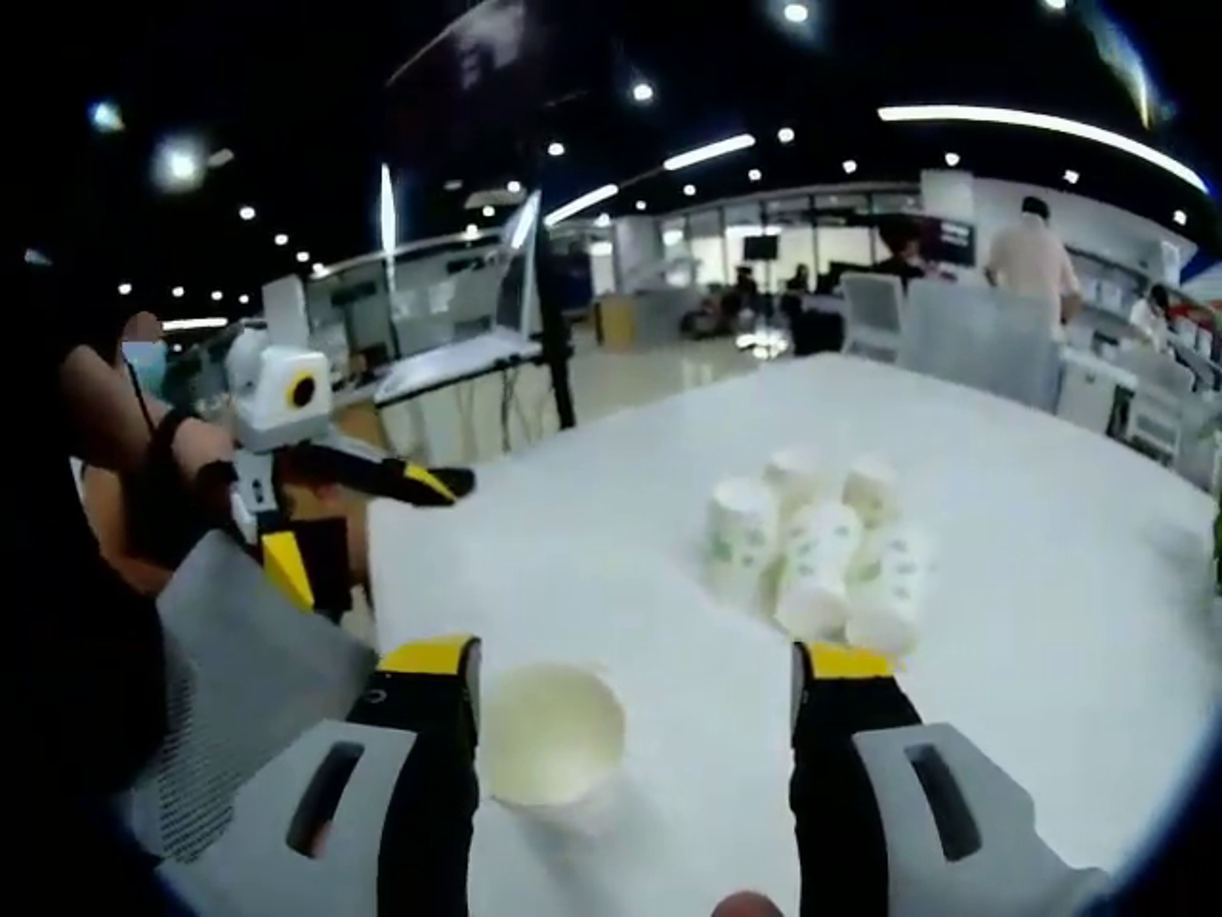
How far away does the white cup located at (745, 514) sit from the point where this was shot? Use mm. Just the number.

272

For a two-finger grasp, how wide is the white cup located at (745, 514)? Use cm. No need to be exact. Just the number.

5

